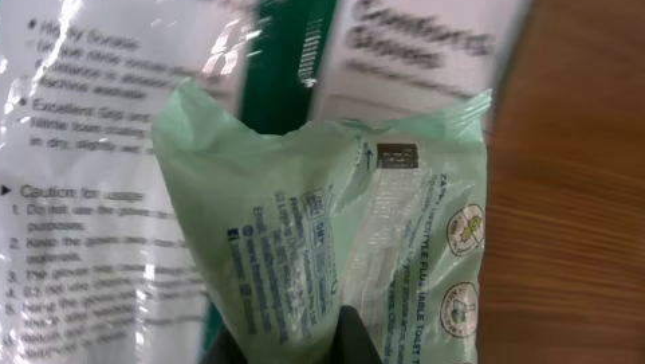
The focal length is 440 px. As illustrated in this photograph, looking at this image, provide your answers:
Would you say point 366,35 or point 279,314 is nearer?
point 279,314

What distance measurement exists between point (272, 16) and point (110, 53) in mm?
39

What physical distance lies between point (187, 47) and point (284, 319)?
66 mm

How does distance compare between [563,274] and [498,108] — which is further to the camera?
[563,274]

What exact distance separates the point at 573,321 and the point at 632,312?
0.04m

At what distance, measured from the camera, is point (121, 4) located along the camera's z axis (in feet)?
0.30

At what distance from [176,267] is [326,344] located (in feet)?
0.16

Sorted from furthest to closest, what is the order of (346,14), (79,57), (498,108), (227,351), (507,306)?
(507,306)
(498,108)
(346,14)
(79,57)
(227,351)

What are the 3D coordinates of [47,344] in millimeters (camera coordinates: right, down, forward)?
(-65, 38, 99)

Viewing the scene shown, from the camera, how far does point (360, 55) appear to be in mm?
119

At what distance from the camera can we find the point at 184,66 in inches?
3.97

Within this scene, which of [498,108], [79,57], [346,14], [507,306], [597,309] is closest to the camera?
[79,57]

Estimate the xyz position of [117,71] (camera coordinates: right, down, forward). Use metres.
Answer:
(-0.046, -0.025, 0.095)

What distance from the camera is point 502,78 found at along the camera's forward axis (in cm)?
14.7

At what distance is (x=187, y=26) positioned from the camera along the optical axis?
3.90 inches

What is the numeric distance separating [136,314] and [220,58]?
2.62 inches

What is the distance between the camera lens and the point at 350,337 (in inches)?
2.90

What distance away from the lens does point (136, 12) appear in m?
0.09

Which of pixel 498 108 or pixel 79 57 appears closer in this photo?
pixel 79 57

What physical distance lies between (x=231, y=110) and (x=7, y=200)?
0.05 metres

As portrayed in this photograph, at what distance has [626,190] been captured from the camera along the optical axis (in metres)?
0.18

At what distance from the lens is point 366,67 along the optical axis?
0.395ft

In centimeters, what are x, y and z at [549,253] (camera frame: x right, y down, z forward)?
(8.9, 2.8, 17.4)
